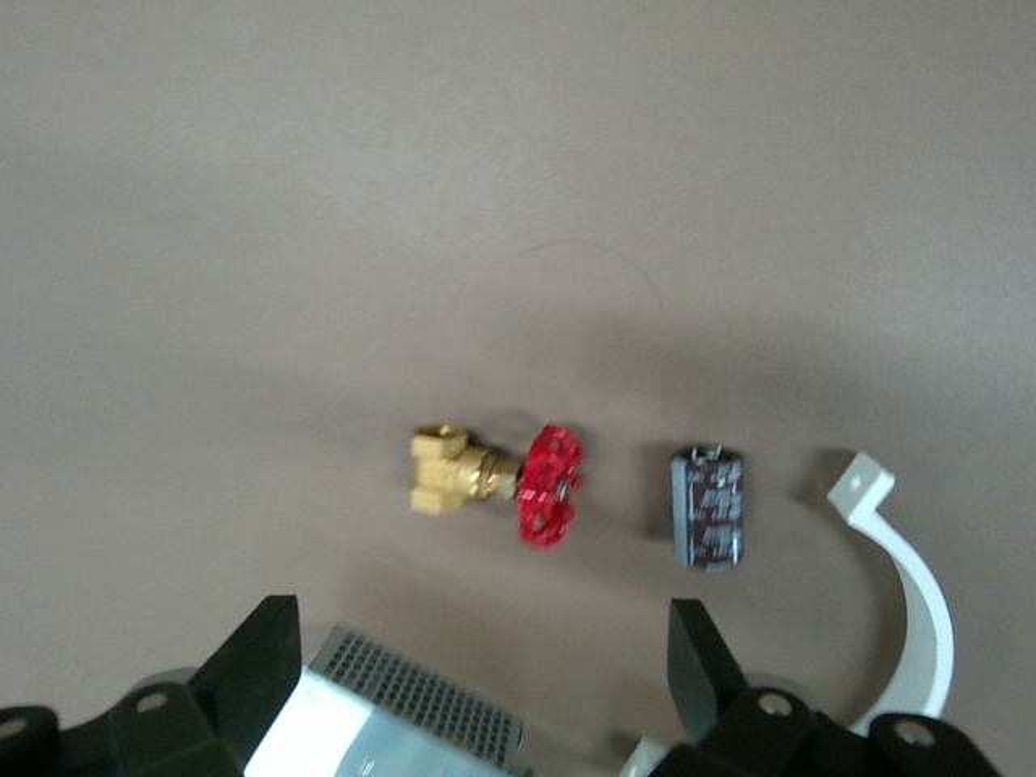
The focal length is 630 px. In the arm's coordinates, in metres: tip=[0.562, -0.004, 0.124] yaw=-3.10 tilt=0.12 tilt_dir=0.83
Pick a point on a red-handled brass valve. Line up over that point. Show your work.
Red-handled brass valve: at (455, 470)
Spot straight below the gripper: (515, 517)
Error right in the picture ≈ -0.027 m
Error up in the picture ≈ 0.012 m
Picture right, in the arm's axes = (cos(yaw), sin(yaw)) = (cos(-3.10), sin(-3.10)) = (-0.999, -0.042)
Picture up, in the arm's axes = (-sin(yaw), cos(yaw)) = (0.042, -0.999)
Move = error right × picture right + error up × picture up = -0.027 × (-0.999, -0.042) + 0.012 × (0.042, -0.999) = (0.027, -0.011) m
New position = tip + move = (0.562, -0.004) + (0.027, -0.011) = (0.589, -0.015) m
Distance to move = √(0.027² + (-0.011)²) = 0.029 m
Lined up to begin with (within 0.02 m)? 0.029 ≥ 0.02, so no
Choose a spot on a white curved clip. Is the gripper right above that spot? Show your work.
White curved clip: at (918, 687)
Spot straight below the gripper: (515, 517)
Error right in the picture ≈ 0.175 m
Error up in the picture ≈ -0.088 m
Picture right, in the arm's axes = (cos(yaw), sin(yaw)) = (cos(-3.10), sin(-3.10)) = (-0.999, -0.042)
Picture up, in the arm's axes = (-sin(yaw), cos(yaw)) = (0.042, -0.999)
Move = error right × picture right + error up × picture up = 0.175 × (-0.999, -0.042) + (-0.088) × (0.042, -0.999) = (-0.179, 0.081) m
New position = tip + move = (0.562, -0.004) + (-0.179, 0.081) = (0.383, 0.077) m
Distance to move = √((-0.179)² + 0.081²) = 0.196 m
Lined up (within 0.02 m)? 0.196 ≥ 0.02, so no
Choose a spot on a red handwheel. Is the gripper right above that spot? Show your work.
Red handwheel: at (547, 481)
Spot straight below the gripper: (515, 517)
Error right in the picture ≈ 0.014 m
Error up in the picture ≈ 0.013 m
Picture right, in the arm's axes = (cos(yaw), sin(yaw)) = (cos(-3.10), sin(-3.10)) = (-0.999, -0.042)
Picture up, in the arm's axes = (-sin(yaw), cos(yaw)) = (0.042, -0.999)
Move = error right × picture right + error up × picture up = 0.014 × (-0.999, -0.042) + 0.013 × (0.042, -0.999) = (-0.013, -0.014) m
New position = tip + move = (0.562, -0.004) + (-0.013, -0.014) = (0.549, -0.018) m
Distance to move = √((-0.013)² + (-0.014)²) = 0.019 m
Lined up (within 0.02 m)? 0.019 < 0.02, so yes
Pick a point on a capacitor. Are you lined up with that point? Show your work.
Capacitor: at (706, 470)
Spot straight below the gripper: (515, 517)
Error right in the picture ≈ 0.078 m
Error up in the picture ≈ 0.014 m
Picture right, in the arm's axes = (cos(yaw), sin(yaw)) = (cos(-3.10), sin(-3.10)) = (-0.999, -0.042)
Picture up, in the arm's axes = (-sin(yaw), cos(yaw)) = (0.042, -0.999)
Move = error right × picture right + error up × picture up = 0.078 × (-0.999, -0.042) + 0.014 × (0.042, -0.999) = (-0.077, -0.017) m
New position = tip + move = (0.562, -0.004) + (-0.077, -0.017) = (0.485, -0.021) m
Distance to move = √((-0.077)² + (-0.017)²) = 0.079 m
Lined up (within 0.02 m)? 0.079 ≥ 0.02, so no
